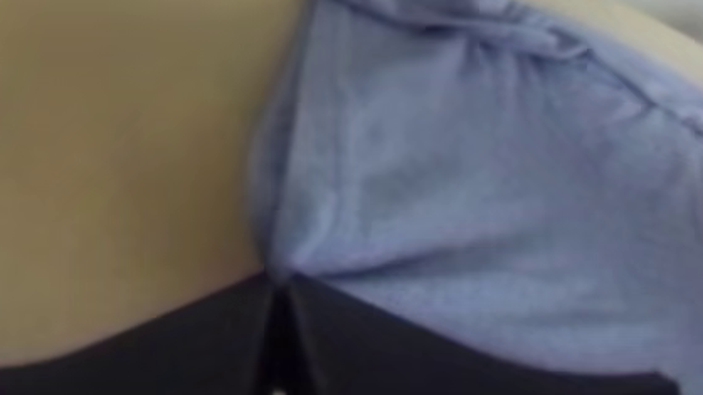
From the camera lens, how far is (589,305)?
320mm

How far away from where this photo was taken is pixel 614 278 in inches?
13.34

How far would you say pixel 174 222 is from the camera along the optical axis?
0.869 feet

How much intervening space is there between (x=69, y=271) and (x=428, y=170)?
0.198 metres

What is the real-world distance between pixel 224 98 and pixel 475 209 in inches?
6.08

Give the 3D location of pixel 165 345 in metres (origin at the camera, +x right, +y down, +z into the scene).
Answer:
(-0.020, 0.017, 0.062)

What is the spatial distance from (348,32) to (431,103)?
69mm

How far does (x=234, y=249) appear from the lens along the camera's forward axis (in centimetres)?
26.9

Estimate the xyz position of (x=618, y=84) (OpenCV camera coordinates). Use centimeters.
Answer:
(22.6, -8.8, 44.5)

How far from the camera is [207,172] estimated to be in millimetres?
285

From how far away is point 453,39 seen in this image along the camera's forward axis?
388 mm

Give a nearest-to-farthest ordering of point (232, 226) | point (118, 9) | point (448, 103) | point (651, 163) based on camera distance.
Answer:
point (232, 226) < point (118, 9) < point (448, 103) < point (651, 163)

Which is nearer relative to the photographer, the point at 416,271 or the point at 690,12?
the point at 416,271

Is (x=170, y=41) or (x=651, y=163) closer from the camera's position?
(x=170, y=41)

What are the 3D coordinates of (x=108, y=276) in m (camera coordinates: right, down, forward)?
(-0.107, 0.037, 0.240)

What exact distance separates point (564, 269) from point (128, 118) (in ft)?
0.858

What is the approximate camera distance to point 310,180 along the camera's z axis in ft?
0.931

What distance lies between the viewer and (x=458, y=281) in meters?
0.299

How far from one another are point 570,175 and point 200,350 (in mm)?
357

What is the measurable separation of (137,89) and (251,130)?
0.067 m

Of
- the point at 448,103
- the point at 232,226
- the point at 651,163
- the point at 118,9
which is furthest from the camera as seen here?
the point at 651,163

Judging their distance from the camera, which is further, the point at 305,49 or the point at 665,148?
the point at 665,148

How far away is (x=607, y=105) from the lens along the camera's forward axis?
0.429 m
